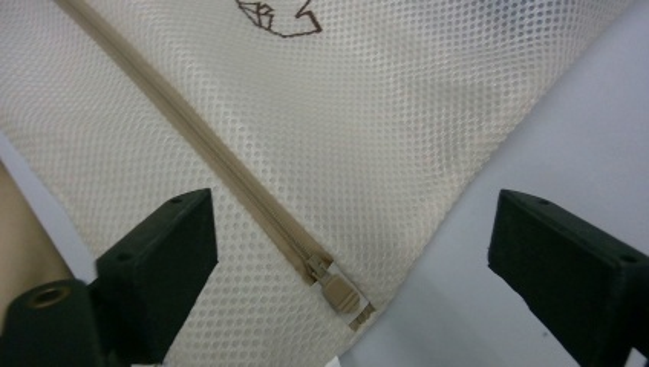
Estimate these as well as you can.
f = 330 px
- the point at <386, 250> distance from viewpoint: 15.3 cm
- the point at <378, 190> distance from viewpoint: 16.1 cm
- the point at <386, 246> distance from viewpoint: 15.3 cm
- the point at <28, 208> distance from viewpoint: 21.4 cm
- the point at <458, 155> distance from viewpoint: 16.8 cm
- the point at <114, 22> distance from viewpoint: 18.1 cm
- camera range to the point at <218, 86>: 16.9 cm
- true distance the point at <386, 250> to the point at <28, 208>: 22.9 cm
